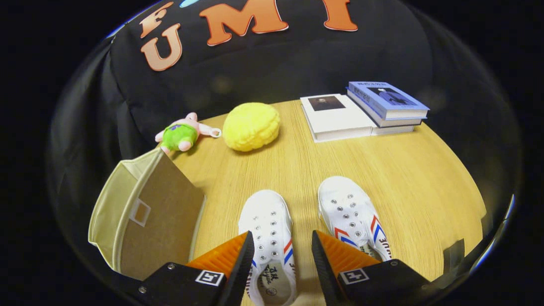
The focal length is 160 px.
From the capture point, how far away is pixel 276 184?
32.0 centimetres

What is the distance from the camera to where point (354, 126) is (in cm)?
37.5

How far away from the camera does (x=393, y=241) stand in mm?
169

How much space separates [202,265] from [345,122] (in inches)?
17.21

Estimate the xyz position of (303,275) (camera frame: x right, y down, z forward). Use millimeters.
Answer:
(42, 201, 167)

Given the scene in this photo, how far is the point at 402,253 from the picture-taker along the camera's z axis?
0.145 m

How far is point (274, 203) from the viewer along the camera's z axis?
0.230 m

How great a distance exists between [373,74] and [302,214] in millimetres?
743

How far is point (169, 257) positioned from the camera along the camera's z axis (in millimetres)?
172

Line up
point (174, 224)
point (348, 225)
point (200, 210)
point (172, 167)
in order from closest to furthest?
1. point (348, 225)
2. point (174, 224)
3. point (172, 167)
4. point (200, 210)

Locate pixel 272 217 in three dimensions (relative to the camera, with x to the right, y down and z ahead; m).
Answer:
(0.000, 0.102, 0.212)

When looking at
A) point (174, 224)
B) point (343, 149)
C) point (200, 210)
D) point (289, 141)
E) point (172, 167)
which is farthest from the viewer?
point (289, 141)

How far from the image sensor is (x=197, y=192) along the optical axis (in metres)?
0.312

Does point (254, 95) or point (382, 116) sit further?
point (254, 95)

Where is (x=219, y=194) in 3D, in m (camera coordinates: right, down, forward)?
(-0.114, 0.100, 0.329)

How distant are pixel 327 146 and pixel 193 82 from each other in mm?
695

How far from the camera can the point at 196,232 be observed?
25.9cm

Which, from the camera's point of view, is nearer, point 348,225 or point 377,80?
point 348,225

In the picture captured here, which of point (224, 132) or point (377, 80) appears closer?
point (224, 132)

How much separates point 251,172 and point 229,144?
99 mm

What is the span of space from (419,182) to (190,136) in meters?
0.651

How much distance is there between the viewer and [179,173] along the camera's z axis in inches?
10.74

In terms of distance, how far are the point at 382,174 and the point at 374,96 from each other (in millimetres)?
254
